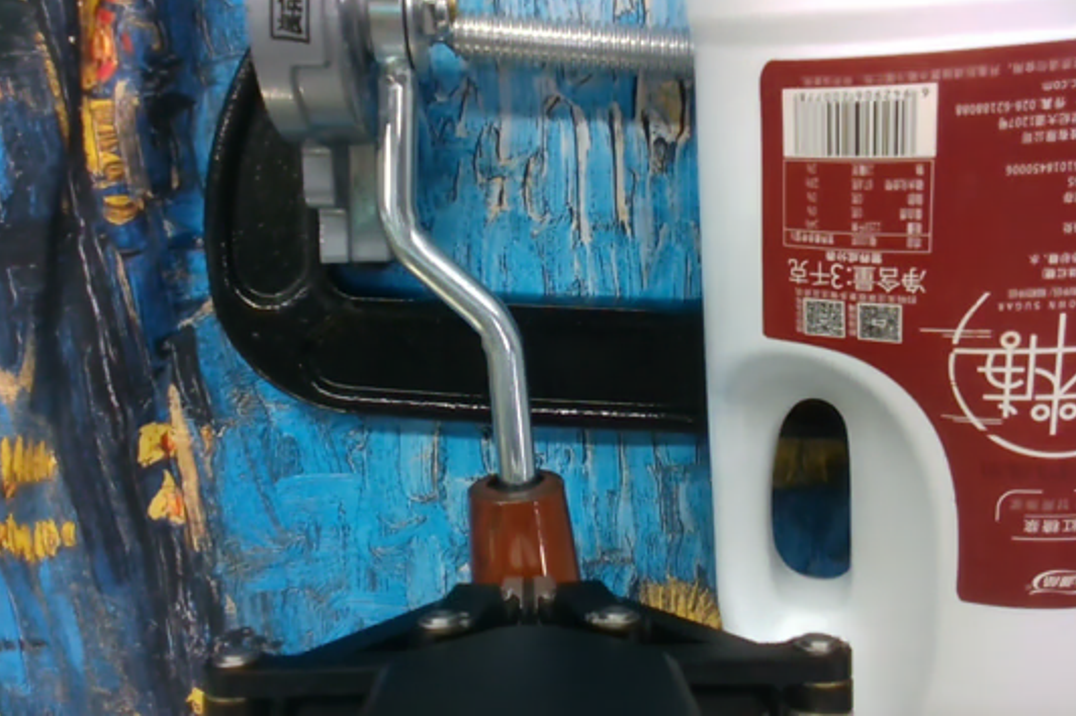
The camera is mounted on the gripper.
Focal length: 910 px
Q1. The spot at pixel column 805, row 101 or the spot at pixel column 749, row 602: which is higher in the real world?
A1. The spot at pixel column 805, row 101

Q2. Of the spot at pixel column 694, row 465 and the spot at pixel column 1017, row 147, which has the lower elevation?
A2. The spot at pixel column 694, row 465

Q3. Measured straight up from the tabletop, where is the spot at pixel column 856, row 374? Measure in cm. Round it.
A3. 10 centimeters

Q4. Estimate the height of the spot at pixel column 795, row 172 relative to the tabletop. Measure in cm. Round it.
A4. 10 centimeters

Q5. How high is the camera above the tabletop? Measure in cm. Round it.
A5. 32 centimeters

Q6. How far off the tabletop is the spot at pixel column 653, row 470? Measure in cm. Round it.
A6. 0 centimeters

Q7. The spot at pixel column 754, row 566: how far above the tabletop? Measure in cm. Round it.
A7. 4 centimeters

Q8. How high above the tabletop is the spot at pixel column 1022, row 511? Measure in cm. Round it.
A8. 11 centimeters

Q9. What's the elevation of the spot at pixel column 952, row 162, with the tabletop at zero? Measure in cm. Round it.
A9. 12 centimeters

